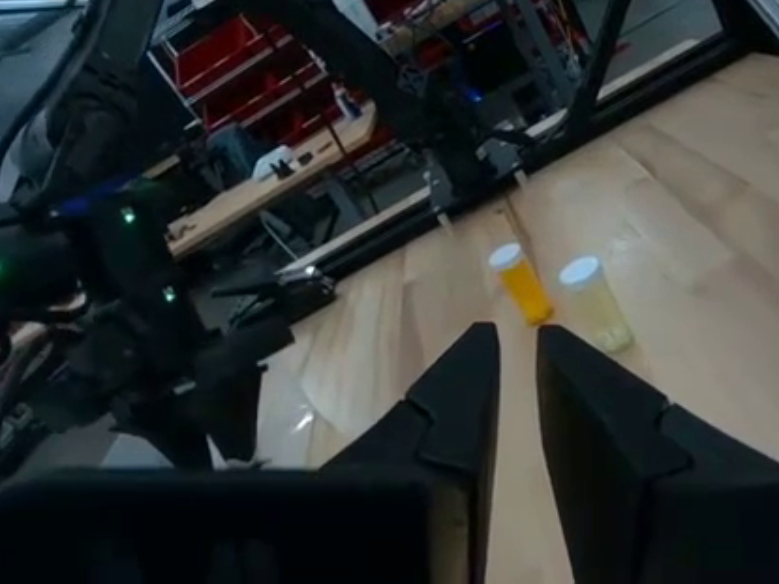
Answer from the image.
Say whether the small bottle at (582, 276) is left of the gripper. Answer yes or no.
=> No
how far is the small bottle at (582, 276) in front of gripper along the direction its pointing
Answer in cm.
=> Roughly 25.0 cm
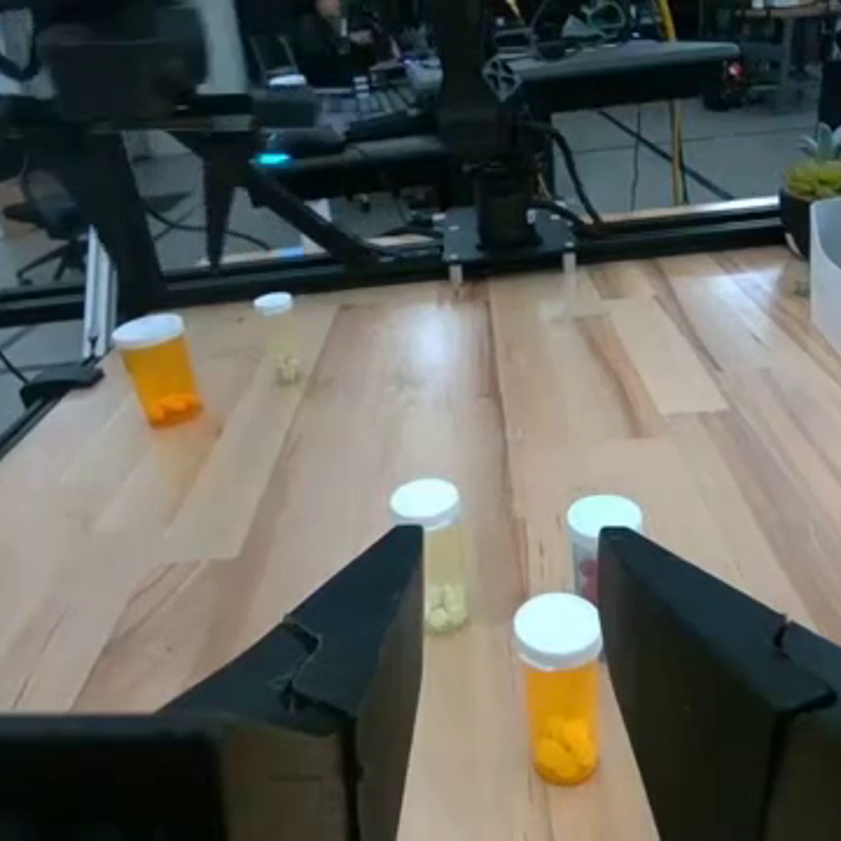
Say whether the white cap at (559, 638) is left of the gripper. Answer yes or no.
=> No
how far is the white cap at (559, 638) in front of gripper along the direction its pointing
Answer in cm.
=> Roughly 9.0 cm
